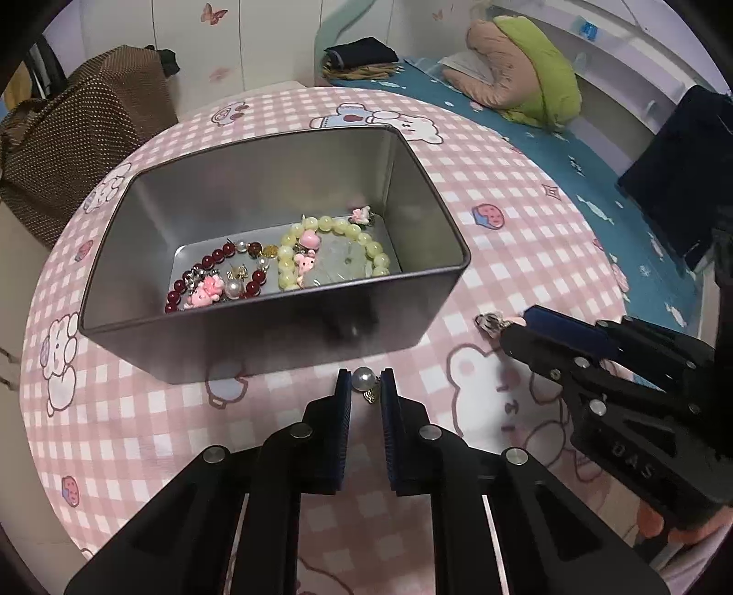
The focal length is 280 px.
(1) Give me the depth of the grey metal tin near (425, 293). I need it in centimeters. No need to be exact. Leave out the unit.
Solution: 9
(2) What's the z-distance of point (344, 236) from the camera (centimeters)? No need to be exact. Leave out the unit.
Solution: 17
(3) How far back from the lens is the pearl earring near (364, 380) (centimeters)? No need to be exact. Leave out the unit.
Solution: 13
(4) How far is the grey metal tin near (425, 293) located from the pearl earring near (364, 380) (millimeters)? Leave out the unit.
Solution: 57
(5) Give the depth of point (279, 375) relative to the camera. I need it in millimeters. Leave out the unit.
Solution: 131
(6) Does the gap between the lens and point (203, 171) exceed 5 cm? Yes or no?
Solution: Yes
